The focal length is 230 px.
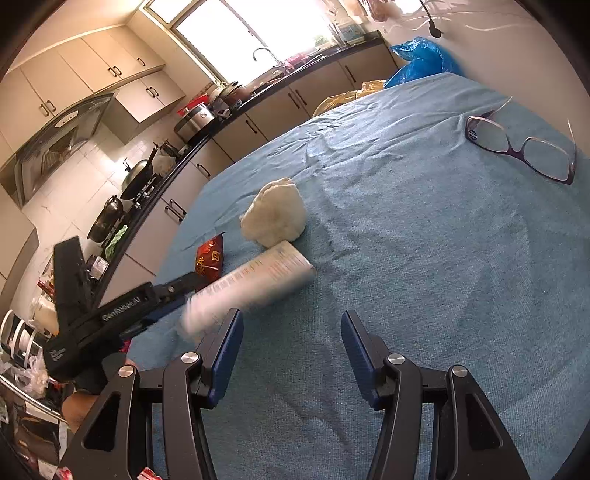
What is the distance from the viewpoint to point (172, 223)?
44.03 inches

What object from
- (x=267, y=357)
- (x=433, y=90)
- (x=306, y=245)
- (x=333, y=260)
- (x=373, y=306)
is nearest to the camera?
(x=373, y=306)

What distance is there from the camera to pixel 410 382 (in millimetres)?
60

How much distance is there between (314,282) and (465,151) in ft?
0.656

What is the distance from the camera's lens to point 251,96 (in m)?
1.565

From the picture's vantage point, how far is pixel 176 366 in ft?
0.224

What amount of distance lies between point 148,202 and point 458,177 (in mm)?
1263

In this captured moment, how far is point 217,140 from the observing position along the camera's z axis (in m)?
1.543

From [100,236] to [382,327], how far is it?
1400mm

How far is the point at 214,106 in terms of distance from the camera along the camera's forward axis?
5.266 ft

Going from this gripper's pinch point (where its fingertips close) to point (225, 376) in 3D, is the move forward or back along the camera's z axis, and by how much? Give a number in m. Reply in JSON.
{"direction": "back", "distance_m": 0.049}

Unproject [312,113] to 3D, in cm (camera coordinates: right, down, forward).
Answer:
(15.0, -95.2, 130.8)

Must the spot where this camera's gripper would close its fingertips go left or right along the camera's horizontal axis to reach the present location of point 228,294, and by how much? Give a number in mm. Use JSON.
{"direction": "left", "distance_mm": 51}

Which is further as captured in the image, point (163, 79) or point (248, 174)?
point (163, 79)

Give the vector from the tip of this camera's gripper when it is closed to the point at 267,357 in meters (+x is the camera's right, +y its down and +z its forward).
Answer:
(-0.019, 0.041, 0.029)

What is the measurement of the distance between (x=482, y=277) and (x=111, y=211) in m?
1.397

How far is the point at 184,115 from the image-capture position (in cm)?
148.7

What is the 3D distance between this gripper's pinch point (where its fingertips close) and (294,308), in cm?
4.5

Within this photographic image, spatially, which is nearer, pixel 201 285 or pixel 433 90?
pixel 201 285

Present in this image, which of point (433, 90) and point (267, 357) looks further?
point (433, 90)

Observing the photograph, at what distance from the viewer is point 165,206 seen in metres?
1.095

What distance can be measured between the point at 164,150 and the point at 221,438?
2040mm

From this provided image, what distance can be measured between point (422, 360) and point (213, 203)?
449 millimetres

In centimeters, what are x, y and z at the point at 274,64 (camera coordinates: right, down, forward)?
(-14.2, -166.7, 145.8)

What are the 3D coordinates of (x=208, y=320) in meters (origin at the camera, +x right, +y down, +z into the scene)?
(-0.065, 0.052, 0.165)

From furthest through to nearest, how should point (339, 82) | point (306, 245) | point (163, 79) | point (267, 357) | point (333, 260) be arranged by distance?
point (163, 79) → point (339, 82) → point (306, 245) → point (333, 260) → point (267, 357)

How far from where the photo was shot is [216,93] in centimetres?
154.9
